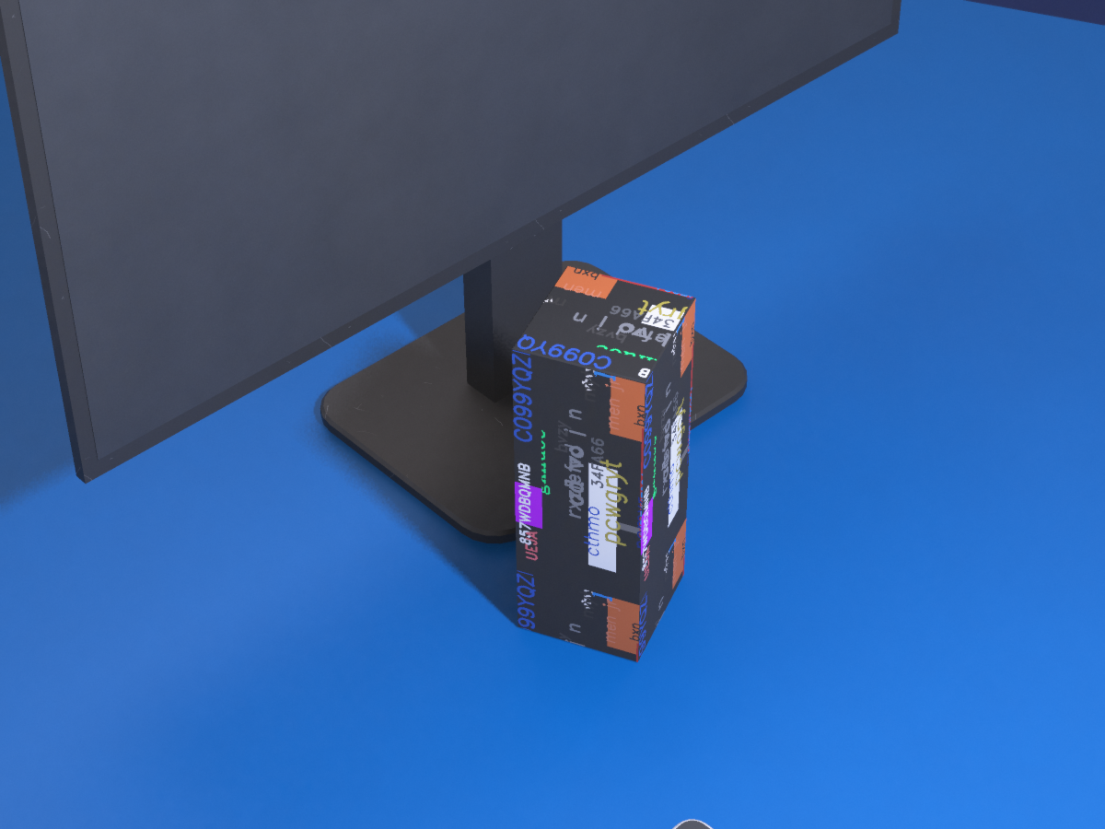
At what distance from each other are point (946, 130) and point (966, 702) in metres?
0.531

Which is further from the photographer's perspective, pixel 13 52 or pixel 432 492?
pixel 432 492

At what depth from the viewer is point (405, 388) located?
1.457 metres

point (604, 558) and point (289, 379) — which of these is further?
point (289, 379)

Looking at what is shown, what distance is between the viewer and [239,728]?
4.156 ft

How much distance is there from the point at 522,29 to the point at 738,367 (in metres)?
0.286

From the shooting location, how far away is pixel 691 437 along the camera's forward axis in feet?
4.713

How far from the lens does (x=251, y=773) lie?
4.080ft

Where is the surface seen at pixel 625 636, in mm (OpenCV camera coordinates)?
(39, 117, 1290)

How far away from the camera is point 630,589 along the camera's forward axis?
49.84 inches

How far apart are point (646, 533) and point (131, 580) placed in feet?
0.988

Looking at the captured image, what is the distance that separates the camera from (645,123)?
1397 mm

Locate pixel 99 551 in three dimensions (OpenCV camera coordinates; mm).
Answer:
(-254, 77, 1367)

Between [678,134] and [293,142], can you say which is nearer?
[293,142]

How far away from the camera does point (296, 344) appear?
1280mm

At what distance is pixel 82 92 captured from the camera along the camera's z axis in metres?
1.094

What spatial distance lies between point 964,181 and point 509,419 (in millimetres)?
393
